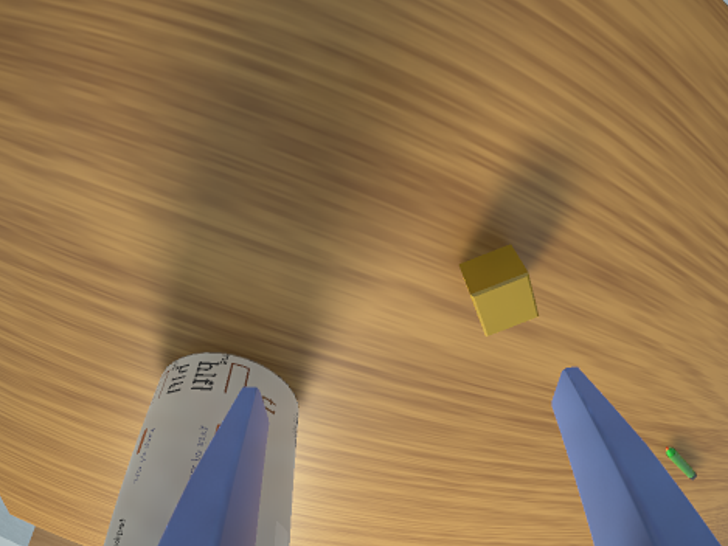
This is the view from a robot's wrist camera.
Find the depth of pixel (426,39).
13 centimeters.
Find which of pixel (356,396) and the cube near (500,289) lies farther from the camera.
Pixel (356,396).
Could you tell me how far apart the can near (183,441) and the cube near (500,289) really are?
13 centimeters.
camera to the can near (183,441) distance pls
15 centimeters.
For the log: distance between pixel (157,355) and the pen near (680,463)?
39 centimeters.
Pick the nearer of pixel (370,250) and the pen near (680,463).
Pixel (370,250).
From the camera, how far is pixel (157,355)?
20 centimeters.
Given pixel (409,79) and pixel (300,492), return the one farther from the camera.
Pixel (300,492).
